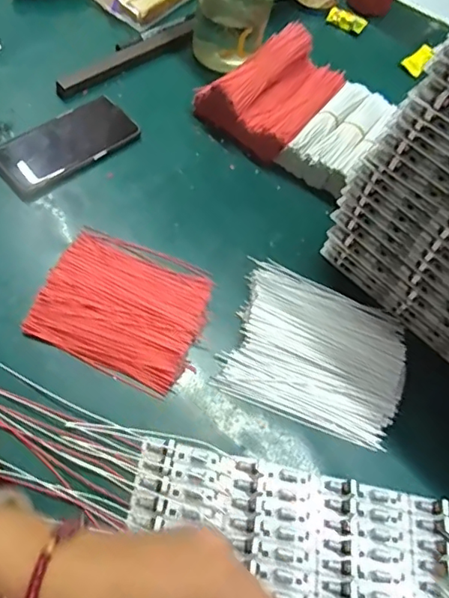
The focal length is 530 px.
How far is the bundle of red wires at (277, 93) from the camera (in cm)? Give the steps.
Edges: (209, 126), (307, 29)
Real size ~ 16.4 cm
Size in the image = sqrt((307 - 209)**2 + (126 - 29)**2) = 138 px
Distance = focal length * real size / size in the image = 530 * 16.4 / 138 = 63.0 cm
